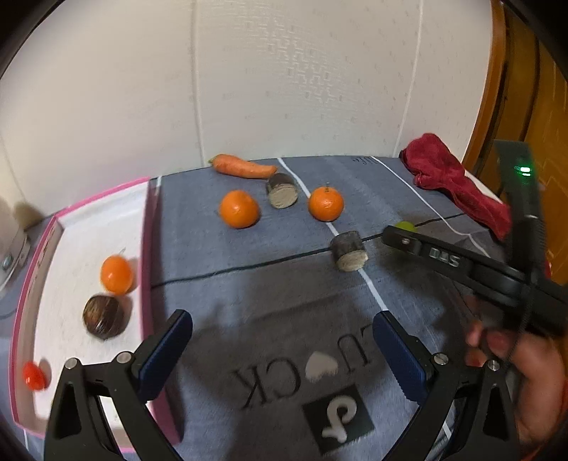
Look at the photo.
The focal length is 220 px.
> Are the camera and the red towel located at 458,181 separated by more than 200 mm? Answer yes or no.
Yes.
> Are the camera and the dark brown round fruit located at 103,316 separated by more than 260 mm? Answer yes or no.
No.
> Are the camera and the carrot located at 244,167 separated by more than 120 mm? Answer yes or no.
Yes.
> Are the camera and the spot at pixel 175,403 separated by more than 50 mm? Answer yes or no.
Yes.
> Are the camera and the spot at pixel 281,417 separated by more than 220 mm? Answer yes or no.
No.
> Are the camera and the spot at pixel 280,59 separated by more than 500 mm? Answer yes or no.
No.
